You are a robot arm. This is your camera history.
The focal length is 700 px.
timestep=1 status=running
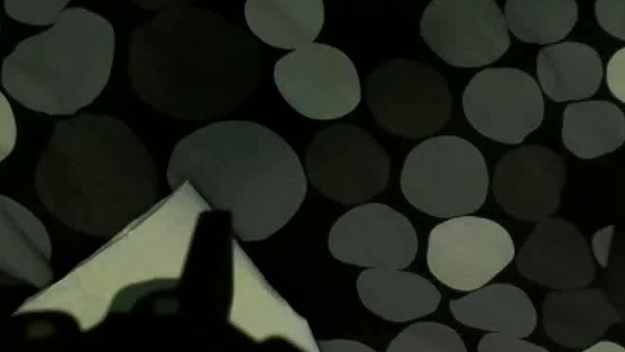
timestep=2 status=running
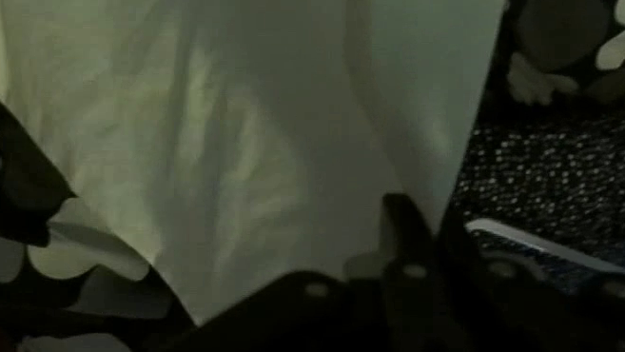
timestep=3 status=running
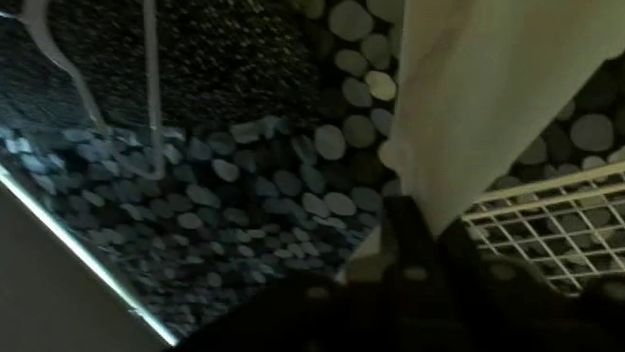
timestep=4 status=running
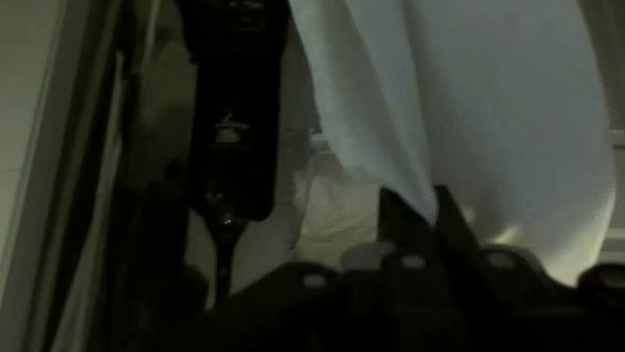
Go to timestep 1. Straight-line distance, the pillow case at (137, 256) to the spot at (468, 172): 21.3 centimeters.
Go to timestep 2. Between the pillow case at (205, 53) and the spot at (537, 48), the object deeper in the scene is the spot at (537, 48).
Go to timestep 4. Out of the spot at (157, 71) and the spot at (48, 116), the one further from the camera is the spot at (157, 71).
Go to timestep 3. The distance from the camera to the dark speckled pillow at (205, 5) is 68.4 centimeters.
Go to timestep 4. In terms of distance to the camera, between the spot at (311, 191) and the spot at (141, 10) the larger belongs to the spot at (141, 10).
